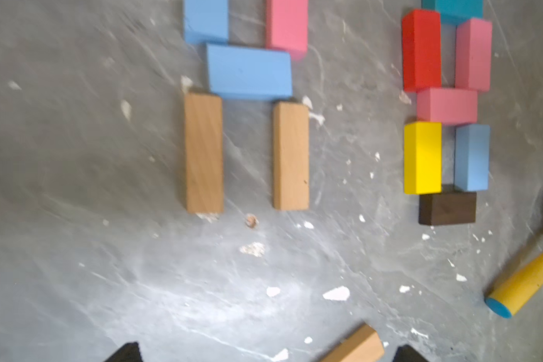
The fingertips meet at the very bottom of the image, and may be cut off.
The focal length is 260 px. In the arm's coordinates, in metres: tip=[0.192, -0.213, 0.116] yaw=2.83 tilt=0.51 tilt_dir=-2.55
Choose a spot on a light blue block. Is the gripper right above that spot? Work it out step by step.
Light blue block: at (197, 27)
Spot straight below the gripper: (215, 272)
Offset right in the image ≈ -0.011 m
Offset up in the image ≈ 0.160 m
Image right, in the arm's axes = (cos(yaw), sin(yaw)) = (cos(2.83), sin(2.83)) = (-0.952, 0.307)
Image up, in the arm's axes = (-sin(yaw), cos(yaw)) = (-0.307, -0.952)
Move = offset right · image right + offset up · image up = -0.011 · (-0.952, 0.307) + 0.160 · (-0.307, -0.952) = (-0.039, -0.156) m
Goal = tip + move = (0.192, -0.213) + (-0.039, -0.156) = (0.153, -0.369) m
Length of the move = √((-0.039)² + (-0.156)²) = 0.161 m
Lined up (within 0.02 m)? 0.161 ≥ 0.02, so no
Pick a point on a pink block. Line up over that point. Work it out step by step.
Pink block: at (474, 30)
Spot straight below the gripper: (215, 272)
Offset right in the image ≈ 0.245 m
Offset up in the image ≈ 0.199 m
Image right, in the arm's axes = (cos(yaw), sin(yaw)) = (cos(2.83), sin(2.83)) = (-0.952, 0.307)
Image up, in the arm's axes = (-sin(yaw), cos(yaw)) = (-0.307, -0.952)
Move = offset right · image right + offset up · image up = 0.245 · (-0.952, 0.307) + 0.199 · (-0.307, -0.952) = (-0.294, -0.114) m
Goal = tip + move = (0.192, -0.213) + (-0.294, -0.114) = (-0.102, -0.327) m
Length of the move = √((-0.294)² + (-0.114)²) = 0.315 m
Already lined up (within 0.02 m)? 0.315 ≥ 0.02, so no
